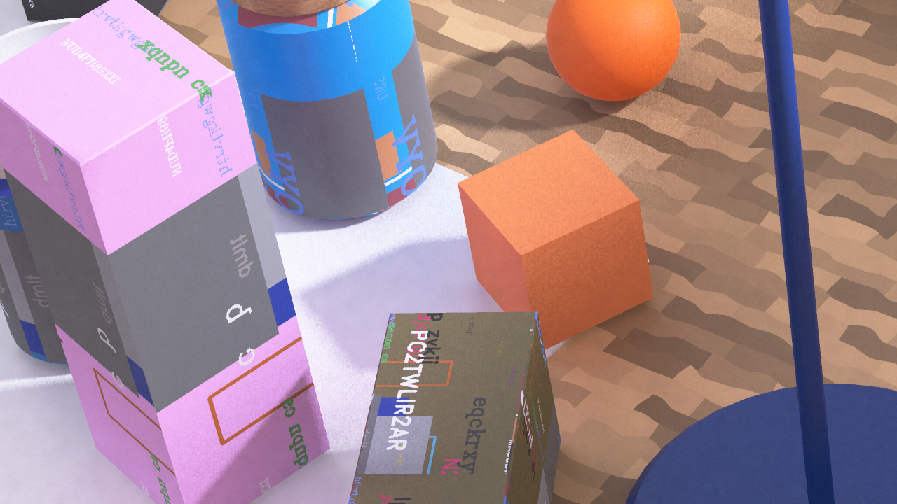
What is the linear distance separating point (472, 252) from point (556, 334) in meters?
0.06

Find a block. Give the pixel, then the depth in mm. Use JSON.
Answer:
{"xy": [557, 237], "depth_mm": 1206}

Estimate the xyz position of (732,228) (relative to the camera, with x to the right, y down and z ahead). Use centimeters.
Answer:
(12.1, -1.0, 127.8)

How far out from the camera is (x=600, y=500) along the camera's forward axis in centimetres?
117.5

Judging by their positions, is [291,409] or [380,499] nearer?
[380,499]

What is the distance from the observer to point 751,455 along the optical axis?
115.6 centimetres

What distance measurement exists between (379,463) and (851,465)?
18.3 centimetres

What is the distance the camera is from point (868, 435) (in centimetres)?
115.4

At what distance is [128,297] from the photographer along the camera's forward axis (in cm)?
110.2

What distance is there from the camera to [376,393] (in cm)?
113.1

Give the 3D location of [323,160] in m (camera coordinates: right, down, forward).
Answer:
(-0.054, -0.039, 1.287)

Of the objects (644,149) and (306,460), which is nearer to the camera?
(306,460)

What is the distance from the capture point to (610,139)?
4.374ft

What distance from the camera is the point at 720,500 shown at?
3.744 ft

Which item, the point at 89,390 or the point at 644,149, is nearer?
the point at 89,390

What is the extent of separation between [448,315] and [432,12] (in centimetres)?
29.9

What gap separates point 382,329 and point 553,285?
0.278 feet

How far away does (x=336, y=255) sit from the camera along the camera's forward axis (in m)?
1.30
